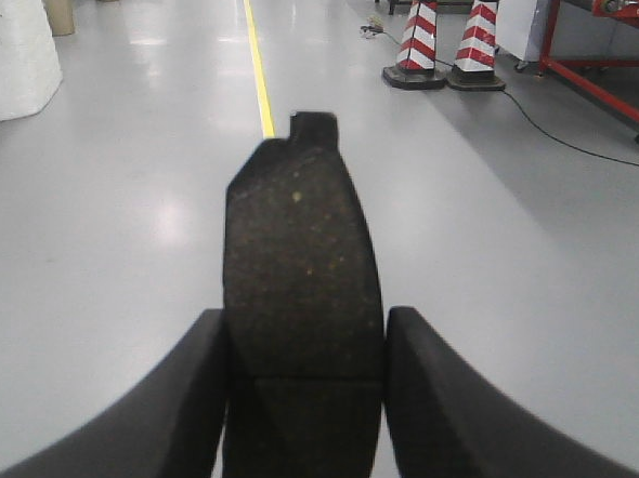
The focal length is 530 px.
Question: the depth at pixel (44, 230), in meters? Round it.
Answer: Looks like 1.89 meters.

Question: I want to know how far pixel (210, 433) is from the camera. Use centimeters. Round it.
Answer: Estimated at 10 centimeters.

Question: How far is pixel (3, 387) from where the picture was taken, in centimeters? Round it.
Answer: Roughly 134 centimeters.

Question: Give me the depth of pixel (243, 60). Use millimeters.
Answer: I'd estimate 3665 millimeters.

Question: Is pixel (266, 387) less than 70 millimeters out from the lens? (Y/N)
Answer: N

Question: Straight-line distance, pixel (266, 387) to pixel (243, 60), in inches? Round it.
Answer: It comes to 150 inches.

